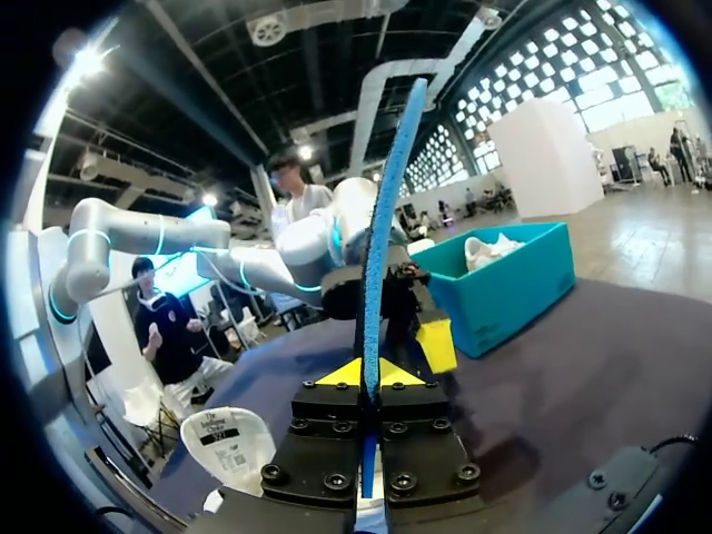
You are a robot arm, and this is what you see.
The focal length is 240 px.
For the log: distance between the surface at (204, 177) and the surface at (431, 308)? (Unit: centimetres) My estimate is 744.2 cm.
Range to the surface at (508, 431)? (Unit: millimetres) About 176 mm.
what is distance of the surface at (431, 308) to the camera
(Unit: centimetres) The camera is 18.6 cm from the surface at (431, 308).
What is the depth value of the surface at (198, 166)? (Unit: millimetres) It's roughly 4560 mm from the lens.
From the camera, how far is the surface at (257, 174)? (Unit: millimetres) I'd say 5763 mm.
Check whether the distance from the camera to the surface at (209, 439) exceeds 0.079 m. Yes.
